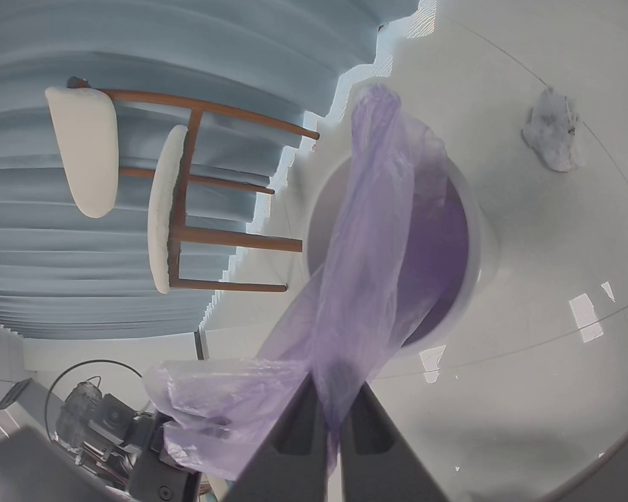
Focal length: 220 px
Between the surface at (353,83) and the surface at (195,250), which is further from where the shot was taken? Use a full sentence.
In this photo, of the surface at (195,250) and the surface at (353,83), the more distant one is the surface at (195,250).
quick q: the surface at (271,192) under 60 cm from the cam? Return a boolean.
False
Distance between the surface at (511,130) and the surface at (298,279) please
In centimetres, please. Use a full sentence.
In the real scene, the surface at (511,130) and the surface at (298,279) are separated by 71.6 cm, point to point.
In this picture, how far from the camera is the surface at (298,279) in centimetres? Use a full sentence.
Seen from the camera, the surface at (298,279) lies at a depth of 78.2 cm.
Quick one: depth of the surface at (532,227) in centimetres? Use a full sentence.
From the lens, the surface at (532,227) is about 24.4 cm away.
